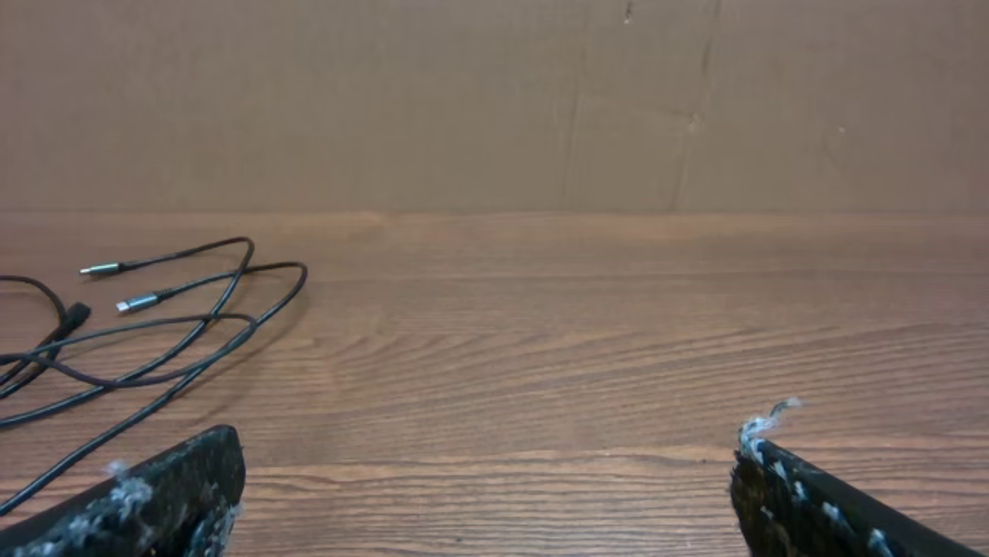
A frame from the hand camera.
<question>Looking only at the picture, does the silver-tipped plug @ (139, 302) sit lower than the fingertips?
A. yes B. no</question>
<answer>B.</answer>
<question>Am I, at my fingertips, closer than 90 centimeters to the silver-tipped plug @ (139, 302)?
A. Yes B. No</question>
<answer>A.</answer>
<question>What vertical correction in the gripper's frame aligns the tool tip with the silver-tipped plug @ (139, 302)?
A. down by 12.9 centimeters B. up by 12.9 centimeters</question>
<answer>A.</answer>
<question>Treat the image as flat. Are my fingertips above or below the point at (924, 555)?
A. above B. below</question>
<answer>A.</answer>
